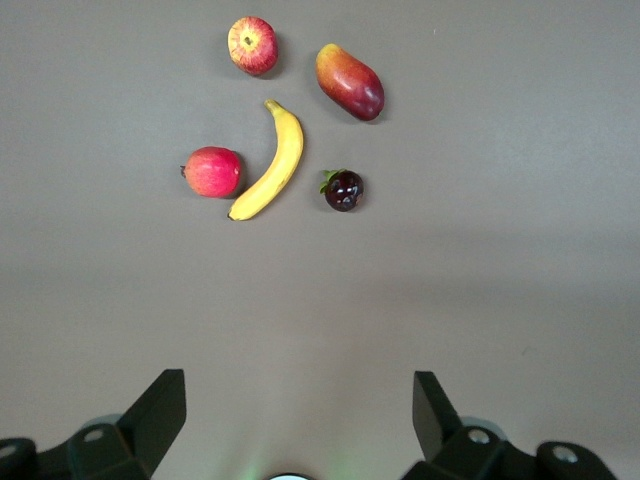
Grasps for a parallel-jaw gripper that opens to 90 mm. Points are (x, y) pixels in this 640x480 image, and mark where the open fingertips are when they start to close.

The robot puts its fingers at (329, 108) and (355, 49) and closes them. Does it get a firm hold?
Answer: Yes

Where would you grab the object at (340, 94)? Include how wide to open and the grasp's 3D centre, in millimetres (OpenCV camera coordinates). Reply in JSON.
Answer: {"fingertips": [[332, 110], [366, 59]], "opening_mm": 85, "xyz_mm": [38, -231, 560]}

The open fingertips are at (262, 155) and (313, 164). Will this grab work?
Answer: Yes

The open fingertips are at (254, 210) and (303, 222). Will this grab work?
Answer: No

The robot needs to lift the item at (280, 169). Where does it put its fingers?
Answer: [[264, 165], [299, 178]]

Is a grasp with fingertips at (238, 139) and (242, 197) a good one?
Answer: No

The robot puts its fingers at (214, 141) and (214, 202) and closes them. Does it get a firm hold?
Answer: Yes

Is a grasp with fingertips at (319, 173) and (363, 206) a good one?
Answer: Yes

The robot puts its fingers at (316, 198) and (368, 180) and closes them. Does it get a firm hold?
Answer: Yes

